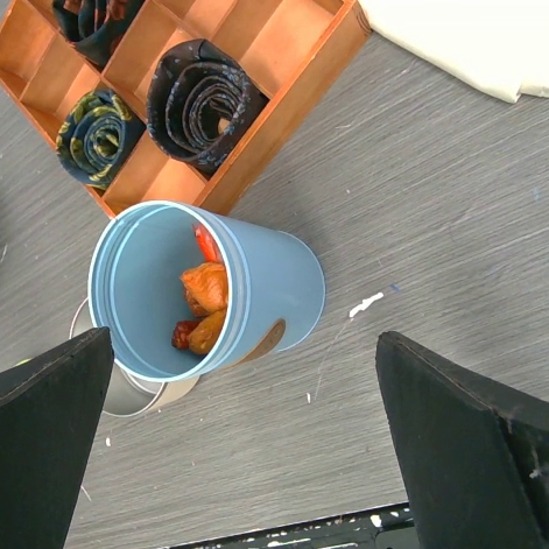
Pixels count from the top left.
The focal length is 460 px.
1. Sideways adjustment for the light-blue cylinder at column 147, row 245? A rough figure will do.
I'd say 66 millimetres to the left.
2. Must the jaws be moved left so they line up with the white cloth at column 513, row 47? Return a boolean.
false
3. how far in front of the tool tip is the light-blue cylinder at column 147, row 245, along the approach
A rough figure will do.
The light-blue cylinder at column 147, row 245 is 134 millimetres ahead.
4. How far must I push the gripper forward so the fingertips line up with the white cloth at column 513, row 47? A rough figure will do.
That'd be 231 millimetres.
